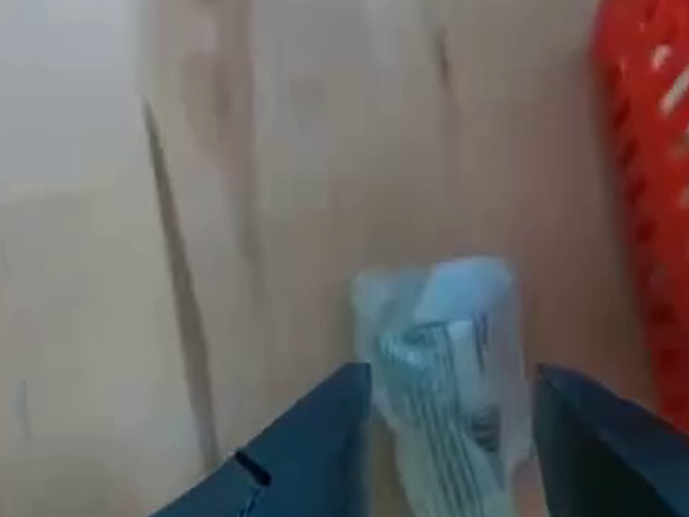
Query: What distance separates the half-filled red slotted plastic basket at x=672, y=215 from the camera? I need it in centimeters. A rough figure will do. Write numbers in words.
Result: ten centimetres
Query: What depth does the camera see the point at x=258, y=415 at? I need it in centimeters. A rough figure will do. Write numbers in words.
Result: twelve centimetres
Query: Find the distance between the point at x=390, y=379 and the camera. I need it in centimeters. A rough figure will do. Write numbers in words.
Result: twelve centimetres
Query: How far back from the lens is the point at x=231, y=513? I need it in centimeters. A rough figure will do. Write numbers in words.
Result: six centimetres
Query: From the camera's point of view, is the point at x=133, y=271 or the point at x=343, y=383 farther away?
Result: the point at x=133, y=271
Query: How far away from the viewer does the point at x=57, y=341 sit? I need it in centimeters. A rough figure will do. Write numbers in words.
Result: twelve centimetres
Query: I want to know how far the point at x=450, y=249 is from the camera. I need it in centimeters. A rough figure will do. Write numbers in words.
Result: thirteen centimetres
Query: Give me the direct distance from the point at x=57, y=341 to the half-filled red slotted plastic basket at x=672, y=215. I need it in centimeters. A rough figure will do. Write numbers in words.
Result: ten centimetres
